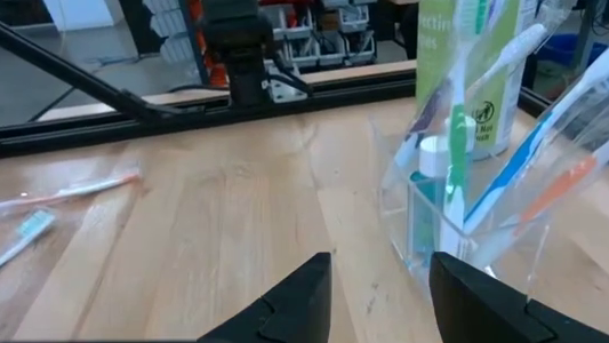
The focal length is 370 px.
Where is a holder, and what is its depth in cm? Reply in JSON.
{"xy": [415, 222], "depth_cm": 26.0}
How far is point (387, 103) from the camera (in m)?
0.552
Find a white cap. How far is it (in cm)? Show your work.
Location: (435, 145)
Endpoints: (434, 136), (434, 176)
Size in the image = 176 - 136 = 40 px
True size: about 2.7 cm
Distance = focal length * true size / size in the image = 370 * 2.7 / 40 = 25.0 cm
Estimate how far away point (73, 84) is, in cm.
46.9
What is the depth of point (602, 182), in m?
0.356
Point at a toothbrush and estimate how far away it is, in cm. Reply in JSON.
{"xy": [608, 73], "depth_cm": 20.0}
